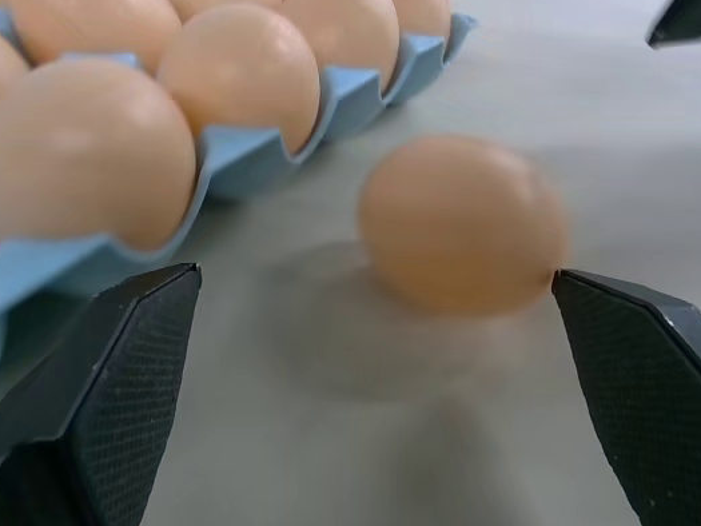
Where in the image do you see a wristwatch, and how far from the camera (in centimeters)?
can't see any wristwatch
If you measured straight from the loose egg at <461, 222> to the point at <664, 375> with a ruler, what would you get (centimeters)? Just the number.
4.8
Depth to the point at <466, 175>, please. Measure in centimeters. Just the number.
10.8
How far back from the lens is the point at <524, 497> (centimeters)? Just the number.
10.2
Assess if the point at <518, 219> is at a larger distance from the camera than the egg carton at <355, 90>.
no
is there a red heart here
no
